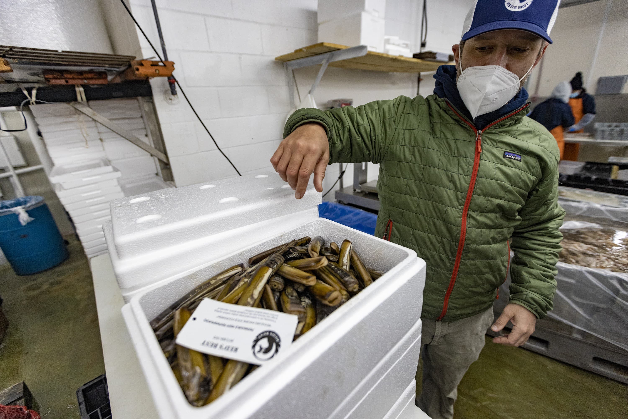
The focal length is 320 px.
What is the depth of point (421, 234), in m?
0.770
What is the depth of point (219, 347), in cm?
38.8
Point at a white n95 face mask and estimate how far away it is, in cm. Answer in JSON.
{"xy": [487, 88], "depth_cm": 68.9}
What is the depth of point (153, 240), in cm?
50.4
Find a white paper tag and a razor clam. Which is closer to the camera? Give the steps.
White paper tag: pixel (238, 331), depth ≈ 40.2 cm
Razor clam: pixel (195, 294), depth ≈ 47.4 cm
Comparison: 40.2 < 47.4
Closer to the camera: white paper tag
